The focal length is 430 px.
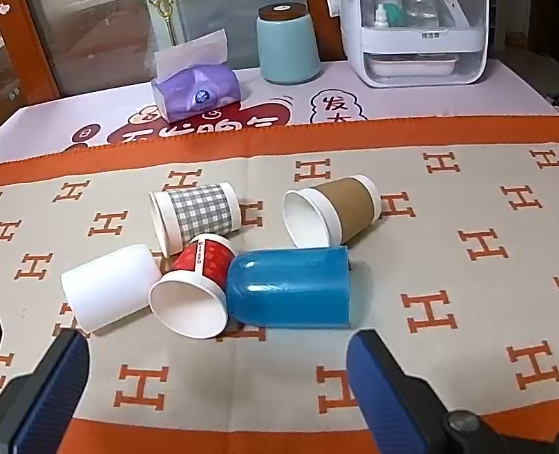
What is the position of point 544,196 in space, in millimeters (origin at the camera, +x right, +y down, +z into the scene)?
(337, -36, 459)

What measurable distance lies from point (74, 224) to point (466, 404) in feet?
1.597

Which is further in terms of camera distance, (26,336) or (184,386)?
(26,336)

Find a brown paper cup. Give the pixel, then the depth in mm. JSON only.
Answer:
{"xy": [331, 206], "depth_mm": 391}

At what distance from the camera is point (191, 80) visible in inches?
25.92

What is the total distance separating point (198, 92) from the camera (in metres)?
0.662

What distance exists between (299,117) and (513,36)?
2.912 metres

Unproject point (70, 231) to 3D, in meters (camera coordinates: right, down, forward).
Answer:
(-0.265, 0.006, 0.491)

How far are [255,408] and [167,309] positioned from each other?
0.118 metres

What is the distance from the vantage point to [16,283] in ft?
1.406

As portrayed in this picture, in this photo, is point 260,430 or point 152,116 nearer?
point 260,430

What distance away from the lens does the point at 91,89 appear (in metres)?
0.876

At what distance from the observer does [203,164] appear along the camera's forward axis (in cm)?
57.1

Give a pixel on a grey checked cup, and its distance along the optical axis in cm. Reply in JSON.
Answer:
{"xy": [196, 213], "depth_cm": 41.4}

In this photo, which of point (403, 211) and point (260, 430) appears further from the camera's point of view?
point (403, 211)

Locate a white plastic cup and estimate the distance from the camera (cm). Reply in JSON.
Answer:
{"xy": [110, 287], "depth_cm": 35.8}

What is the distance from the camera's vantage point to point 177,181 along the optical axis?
546 millimetres

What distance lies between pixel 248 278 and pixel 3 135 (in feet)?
2.428

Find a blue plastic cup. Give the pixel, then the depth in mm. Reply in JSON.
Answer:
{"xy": [289, 287], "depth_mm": 340}

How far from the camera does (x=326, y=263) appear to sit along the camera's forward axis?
1.120 feet

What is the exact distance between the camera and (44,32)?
0.769 meters

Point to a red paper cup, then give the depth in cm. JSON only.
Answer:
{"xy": [196, 289], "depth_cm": 33.9}
